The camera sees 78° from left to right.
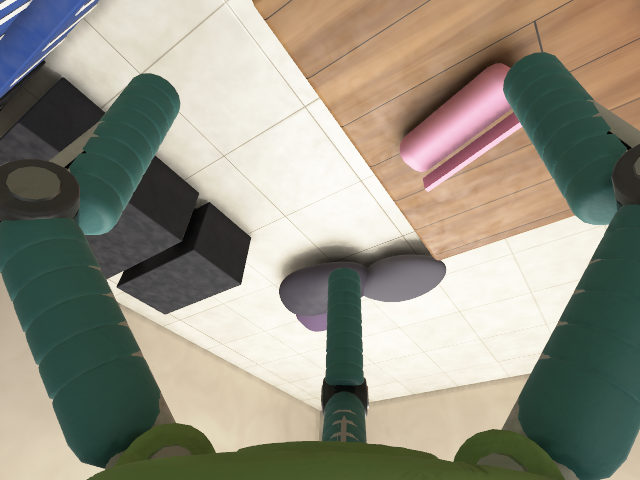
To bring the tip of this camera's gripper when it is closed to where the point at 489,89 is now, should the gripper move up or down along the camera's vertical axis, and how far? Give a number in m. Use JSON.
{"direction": "up", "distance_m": 0.166}

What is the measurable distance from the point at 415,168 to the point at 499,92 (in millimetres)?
150

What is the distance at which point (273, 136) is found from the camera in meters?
1.561

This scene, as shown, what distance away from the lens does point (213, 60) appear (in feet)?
4.405

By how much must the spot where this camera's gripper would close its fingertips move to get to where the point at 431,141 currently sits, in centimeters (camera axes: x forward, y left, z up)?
(42.2, -15.0, 11.5)

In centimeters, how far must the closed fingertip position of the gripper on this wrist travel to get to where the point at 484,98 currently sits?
45.1

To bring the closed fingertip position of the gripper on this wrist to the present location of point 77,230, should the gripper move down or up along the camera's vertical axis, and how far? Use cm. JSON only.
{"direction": "down", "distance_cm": 2.1}

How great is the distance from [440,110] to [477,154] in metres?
0.079

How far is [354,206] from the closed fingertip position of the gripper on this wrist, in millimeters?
1714

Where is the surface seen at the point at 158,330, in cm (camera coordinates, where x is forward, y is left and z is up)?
(275.3, 113.6, -63.7)

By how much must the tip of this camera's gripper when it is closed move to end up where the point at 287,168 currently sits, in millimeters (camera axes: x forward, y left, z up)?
(1551, 146, 284)

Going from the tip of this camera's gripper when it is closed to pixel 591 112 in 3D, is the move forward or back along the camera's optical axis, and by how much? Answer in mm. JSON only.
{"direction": "back", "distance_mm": 51}

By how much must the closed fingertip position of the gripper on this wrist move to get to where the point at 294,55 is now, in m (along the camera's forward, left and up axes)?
(0.389, 0.040, 0.221)

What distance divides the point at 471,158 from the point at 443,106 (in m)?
0.082

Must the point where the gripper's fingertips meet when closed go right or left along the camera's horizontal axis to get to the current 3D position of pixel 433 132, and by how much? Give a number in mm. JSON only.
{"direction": "right", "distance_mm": 151}

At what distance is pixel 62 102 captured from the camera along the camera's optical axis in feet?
4.487

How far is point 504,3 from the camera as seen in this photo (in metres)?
0.460

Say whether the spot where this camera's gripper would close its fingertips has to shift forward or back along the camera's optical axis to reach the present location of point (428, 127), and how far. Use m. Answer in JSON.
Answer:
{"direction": "forward", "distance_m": 0.421}

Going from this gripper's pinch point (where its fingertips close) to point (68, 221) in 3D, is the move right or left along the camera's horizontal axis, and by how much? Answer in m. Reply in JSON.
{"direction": "left", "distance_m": 0.052}

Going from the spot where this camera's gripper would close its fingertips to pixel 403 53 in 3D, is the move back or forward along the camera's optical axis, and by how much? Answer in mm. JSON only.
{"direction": "forward", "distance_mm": 380}
